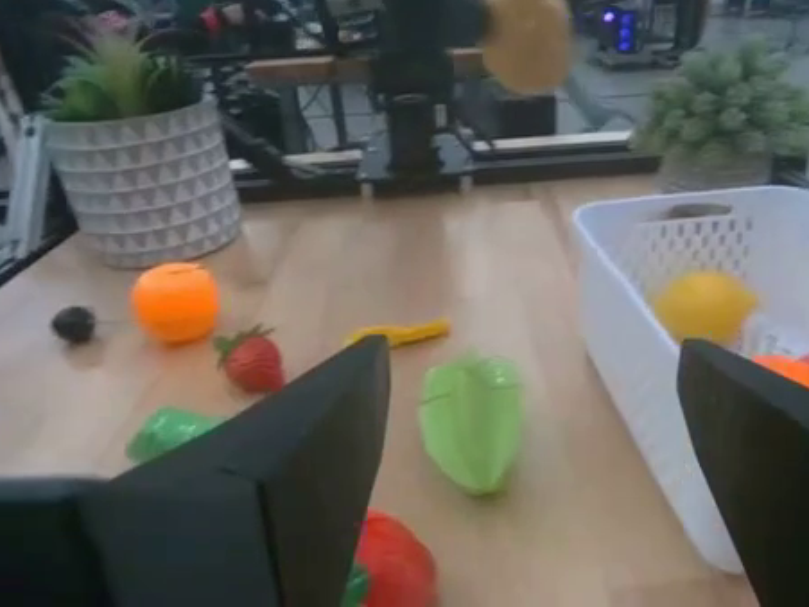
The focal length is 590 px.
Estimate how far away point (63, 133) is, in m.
0.44
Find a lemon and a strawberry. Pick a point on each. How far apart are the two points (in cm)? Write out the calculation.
Lemon: at (704, 307), depth ≈ 33.3 cm
Strawberry: at (250, 358), depth ≈ 33.0 cm
Gap across the image ≈ 26.0 cm
Depth gap = 33.3 - 33.0 = 0.3 cm
Total distance = sqrt(gap across the image^2 + depth gap^2) = sqrt(26.0^2 + 0.3^2) = 26.0 cm
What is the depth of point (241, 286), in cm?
46.0
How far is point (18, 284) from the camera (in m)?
0.48
